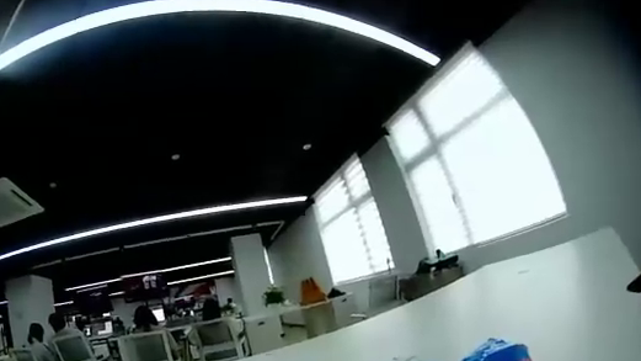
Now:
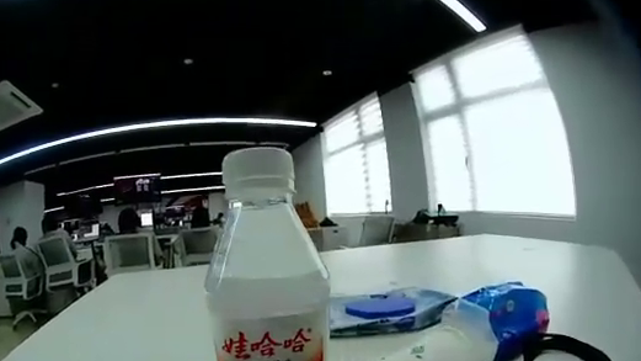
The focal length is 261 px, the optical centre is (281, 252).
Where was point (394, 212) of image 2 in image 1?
[396, 268]
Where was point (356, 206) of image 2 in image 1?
[359, 270]
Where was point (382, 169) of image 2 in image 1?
[377, 228]
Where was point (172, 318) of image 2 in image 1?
out of view
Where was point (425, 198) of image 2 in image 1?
[423, 248]
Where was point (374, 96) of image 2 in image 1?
[355, 158]
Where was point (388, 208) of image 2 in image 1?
[390, 266]
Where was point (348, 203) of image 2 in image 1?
[352, 270]
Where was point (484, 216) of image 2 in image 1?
[481, 246]
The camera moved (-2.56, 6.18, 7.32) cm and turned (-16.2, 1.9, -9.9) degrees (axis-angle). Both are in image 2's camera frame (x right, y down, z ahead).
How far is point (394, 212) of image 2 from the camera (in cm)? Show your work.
Same point in image 1: (396, 268)
Lens distortion: too large to triangulate
Depth by eye ≈ 299.4 cm
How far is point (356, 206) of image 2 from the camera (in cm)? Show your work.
Same point in image 1: (359, 270)
Lens distortion: small
Without the rotation = (359, 270) rotated by (16.2, -1.9, 9.9) degrees = (353, 209)
Parallax in x = 353 − 356 = -3 px, too small to triangulate
Depth by eye ≈ 382.1 cm
